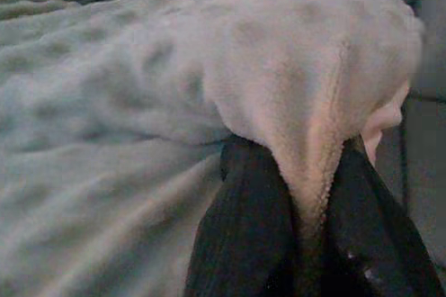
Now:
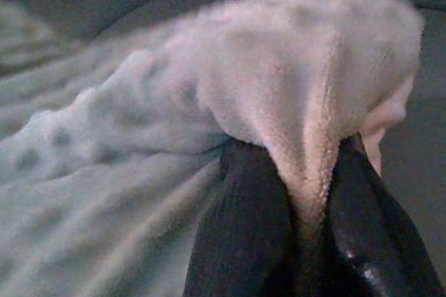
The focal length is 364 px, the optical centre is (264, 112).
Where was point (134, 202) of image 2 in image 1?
moved
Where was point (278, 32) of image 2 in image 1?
moved
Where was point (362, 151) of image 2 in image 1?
on the gripper
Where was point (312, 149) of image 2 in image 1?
moved
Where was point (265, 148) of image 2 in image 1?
moved
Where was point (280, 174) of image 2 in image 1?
moved
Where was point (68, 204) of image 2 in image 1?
moved
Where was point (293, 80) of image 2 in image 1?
moved
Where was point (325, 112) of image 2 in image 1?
moved
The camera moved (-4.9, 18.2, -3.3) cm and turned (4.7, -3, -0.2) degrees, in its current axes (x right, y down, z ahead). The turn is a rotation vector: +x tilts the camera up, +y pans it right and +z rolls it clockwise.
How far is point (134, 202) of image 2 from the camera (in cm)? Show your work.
Same point in image 1: it moved, so can't triangulate
Depth by eye ≈ 9.7 cm
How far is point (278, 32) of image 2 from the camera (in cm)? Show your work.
Same point in image 1: it moved, so can't triangulate
Depth by eye ≈ 9.4 cm
